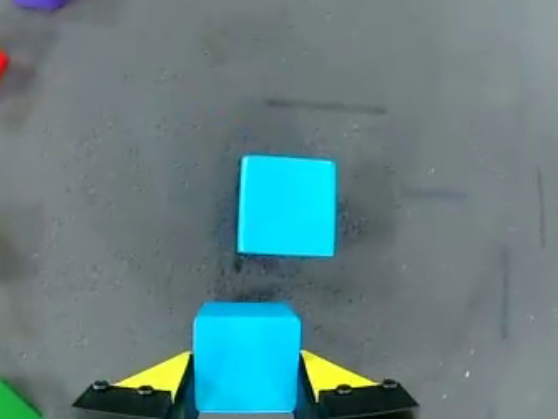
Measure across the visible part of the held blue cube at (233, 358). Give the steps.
Real span ≈ 2.9 cm
Opposite edges: (193, 358), (298, 358)
Span in pixels = 298 - 193 = 105 px
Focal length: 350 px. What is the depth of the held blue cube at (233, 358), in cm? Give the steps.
Distance = focal length × real span / span in pixels = 350 × 2.9 / 105 = 9.7 cm
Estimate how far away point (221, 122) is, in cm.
13.7
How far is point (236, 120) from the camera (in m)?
0.137
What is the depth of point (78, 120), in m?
0.134
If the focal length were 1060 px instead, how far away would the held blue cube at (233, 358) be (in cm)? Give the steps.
Distance = focal length × real span / span in pixels = 1060 × 2.9 / 105 = 29.3 cm
